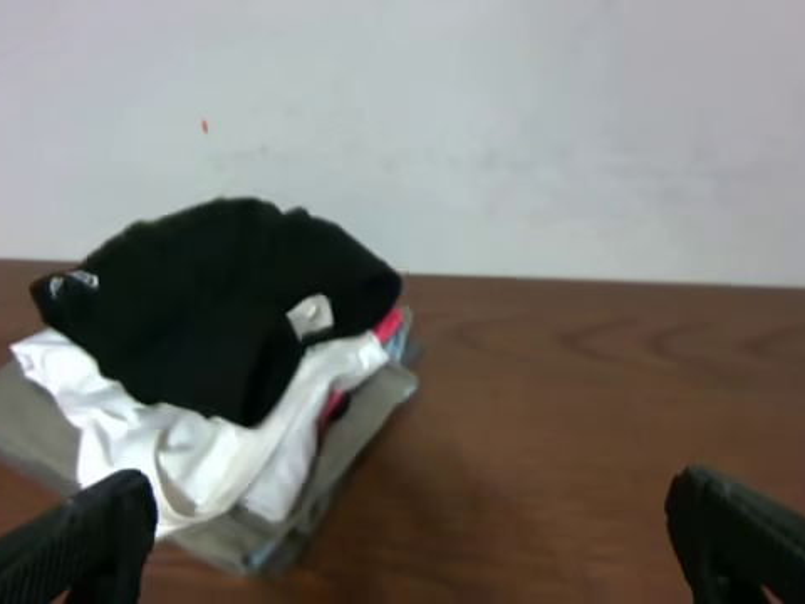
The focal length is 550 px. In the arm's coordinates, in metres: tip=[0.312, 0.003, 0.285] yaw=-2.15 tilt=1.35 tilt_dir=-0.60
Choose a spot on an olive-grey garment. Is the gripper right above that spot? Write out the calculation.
Olive-grey garment: pixel (17, 411)
Where the gripper would land: below the picture
Gap right in the picture ≈ -0.270 m
Gap up in the picture ≈ 0.203 m
Picture right, in the arm's axes = (cos(yaw), sin(yaw)) = (cos(-2.15), sin(-2.15)) = (-0.547, -0.837)
Picture up, in the arm's axes = (-sin(yaw), cos(yaw)) = (0.837, -0.547)
Move = gap right × picture right + gap up × picture up = -0.270 × (-0.547, -0.837) + 0.203 × (0.837, -0.547) = (0.318, 0.115) m
Target = tip + move = (0.312, 0.003) + (0.318, 0.115) = (0.630, 0.118) m
Length of the move = √(0.318² + 0.115²) = 0.338 m
Lined up (within 0.02 m)? 0.338 ≥ 0.02, so no
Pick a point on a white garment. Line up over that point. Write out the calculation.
White garment: pixel (192, 445)
Where the gripper would land: below the picture
Gap right in the picture ≈ -0.121 m
Gap up in the picture ≈ 0.153 m
Picture right, in the arm's axes = (cos(yaw), sin(yaw)) = (cos(-2.15), sin(-2.15)) = (-0.547, -0.837)
Picture up, in the arm's axes = (-sin(yaw), cos(yaw)) = (0.837, -0.547)
Move = gap right × picture right + gap up × picture up = -0.121 × (-0.547, -0.837) + 0.153 × (0.837, -0.547) = (0.194, 0.018) m
Target = tip + move = (0.312, 0.003) + (0.194, 0.018) = (0.506, 0.021) m
Length of the move = √(0.194² + 0.018²) = 0.195 m
Lined up before moving (within 0.02 m)? 0.195 ≥ 0.02, so no
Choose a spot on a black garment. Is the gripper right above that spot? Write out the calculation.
Black garment: pixel (217, 302)
Where the gripper would land: below the picture
Gap right in the picture ≈ -0.123 m
Gap up in the picture ≈ 0.240 m
Picture right, in the arm's axes = (cos(yaw), sin(yaw)) = (cos(-2.15), sin(-2.15)) = (-0.547, -0.837)
Picture up, in the arm's axes = (-sin(yaw), cos(yaw)) = (0.837, -0.547)
Move = gap right × picture right + gap up × picture up = -0.123 × (-0.547, -0.837) + 0.240 × (0.837, -0.547) = (0.268, -0.028) m
Target = tip + move = (0.312, 0.003) + (0.268, -0.028) = (0.580, -0.025) m
Length of the move = √(0.268² + (-0.028)²) = 0.269 m
Lined up (within 0.02 m)? 0.269 ≥ 0.02, so no
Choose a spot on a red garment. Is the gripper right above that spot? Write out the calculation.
Red garment: pixel (383, 328)
Where the gripper would land: below the picture
Gap right in the picture ≈ -0.008 m
Gap up in the picture ≈ 0.274 m
Picture right, in the arm's axes = (cos(yaw), sin(yaw)) = (cos(-2.15), sin(-2.15)) = (-0.547, -0.837)
Picture up, in the arm's axes = (-sin(yaw), cos(yaw)) = (0.837, -0.547)
Move = gap right × picture right + gap up × picture up = -0.008 × (-0.547, -0.837) + 0.274 × (0.837, -0.547) = (0.234, -0.143) m
Target = tip + move = (0.312, 0.003) + (0.234, -0.143) = (0.546, -0.140) m
Length of the move = √(0.234² + (-0.143)²) = 0.274 m
Lined up (within 0.02 m)? 0.274 ≥ 0.02, so no
